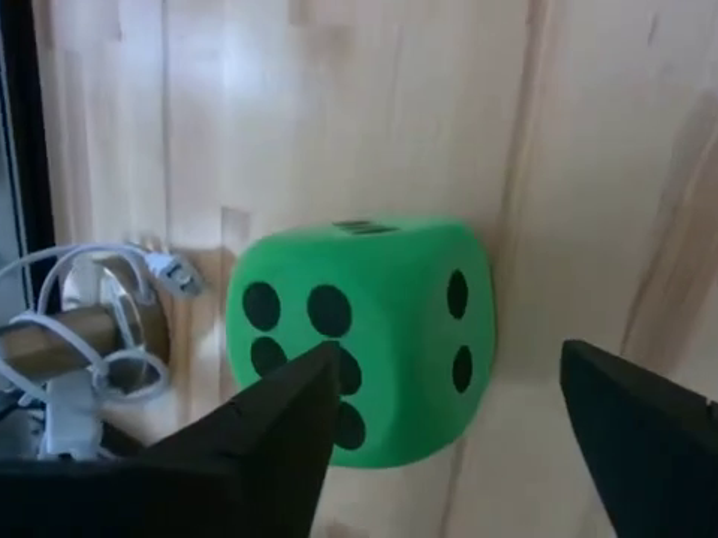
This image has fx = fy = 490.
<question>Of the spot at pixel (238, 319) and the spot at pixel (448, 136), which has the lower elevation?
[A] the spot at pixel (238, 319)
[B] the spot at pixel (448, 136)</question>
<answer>B</answer>
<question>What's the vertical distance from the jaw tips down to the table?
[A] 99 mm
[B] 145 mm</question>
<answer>A</answer>
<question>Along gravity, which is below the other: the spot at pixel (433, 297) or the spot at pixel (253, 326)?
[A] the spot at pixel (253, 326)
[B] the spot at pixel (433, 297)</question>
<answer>B</answer>
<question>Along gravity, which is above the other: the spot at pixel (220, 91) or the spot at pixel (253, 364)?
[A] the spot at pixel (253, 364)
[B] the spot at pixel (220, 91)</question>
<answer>A</answer>
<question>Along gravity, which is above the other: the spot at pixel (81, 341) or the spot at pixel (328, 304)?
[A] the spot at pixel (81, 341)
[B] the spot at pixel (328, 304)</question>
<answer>B</answer>
